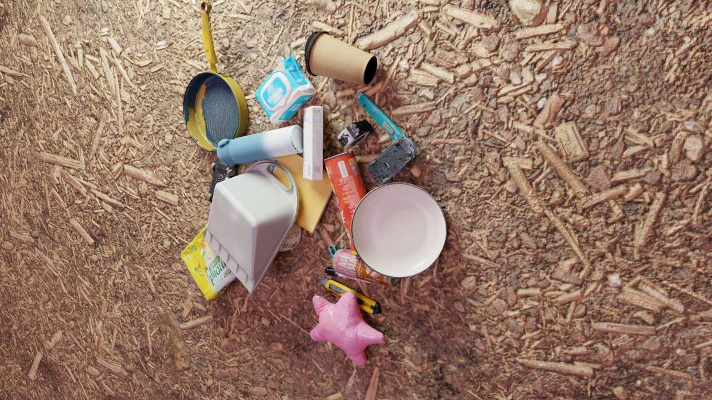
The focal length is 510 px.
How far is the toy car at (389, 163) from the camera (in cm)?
103.9
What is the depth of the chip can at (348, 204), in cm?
109.1
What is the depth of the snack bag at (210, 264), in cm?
134.9
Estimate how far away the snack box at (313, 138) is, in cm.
110.7
